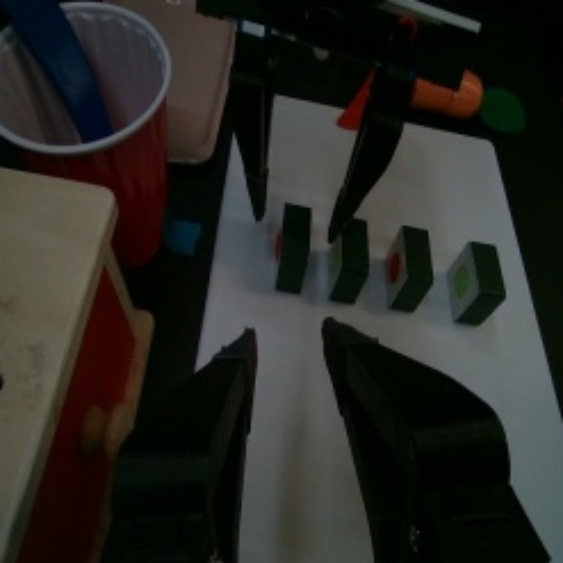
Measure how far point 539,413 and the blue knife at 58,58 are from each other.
36.2 centimetres

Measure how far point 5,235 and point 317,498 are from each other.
19.1 centimetres

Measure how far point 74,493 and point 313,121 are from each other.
29.2 centimetres

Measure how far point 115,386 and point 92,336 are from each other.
4.5 centimetres

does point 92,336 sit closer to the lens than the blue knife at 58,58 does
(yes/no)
yes

